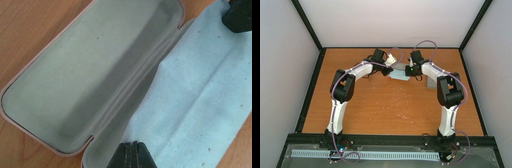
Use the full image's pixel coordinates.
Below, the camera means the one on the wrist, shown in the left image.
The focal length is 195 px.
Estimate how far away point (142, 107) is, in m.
0.107
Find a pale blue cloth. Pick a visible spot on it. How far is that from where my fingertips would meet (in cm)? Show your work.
Where the fingertips would meet: pixel (131, 155), depth ~ 9.5 cm
Pale blue cloth: pixel (210, 98), depth ~ 11.9 cm
Forward = object depth - fingertip depth = 11.9 - 9.5 = 2.4 cm
Right of the fingertips ~ 4.9 cm
Down from the fingertips ~ -2.6 cm
Total distance = sqrt(forward**2 + right**2 + down**2) = sqrt(2.4**2 + 4.9**2 + (-2.6)**2) = 6.0 cm
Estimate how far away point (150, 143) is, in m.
0.103
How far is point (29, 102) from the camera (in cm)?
13.5
